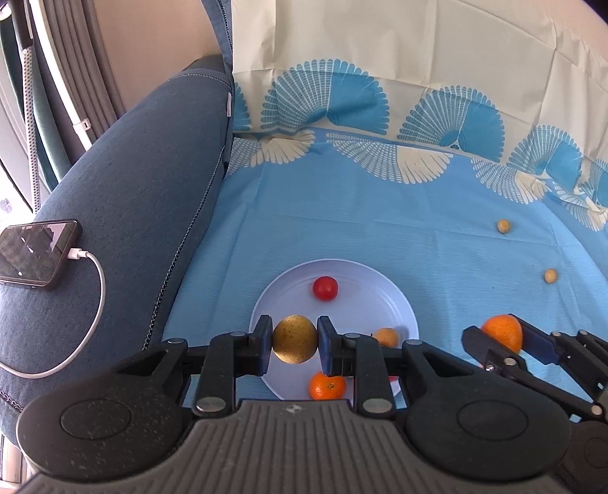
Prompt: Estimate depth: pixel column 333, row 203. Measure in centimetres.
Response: Maybe 45.2 cm.

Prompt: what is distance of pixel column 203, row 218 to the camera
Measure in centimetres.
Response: Looks like 42.4 cm.

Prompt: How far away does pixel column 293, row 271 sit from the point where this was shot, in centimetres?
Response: Approximately 35.2 cm.

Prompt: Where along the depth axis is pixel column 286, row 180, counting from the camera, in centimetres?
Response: Pixel column 286, row 180 sits about 48.4 cm away.

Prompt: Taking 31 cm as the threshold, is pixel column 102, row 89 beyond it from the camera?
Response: yes

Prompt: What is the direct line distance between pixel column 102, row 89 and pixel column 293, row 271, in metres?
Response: About 0.829 m, straight-line.

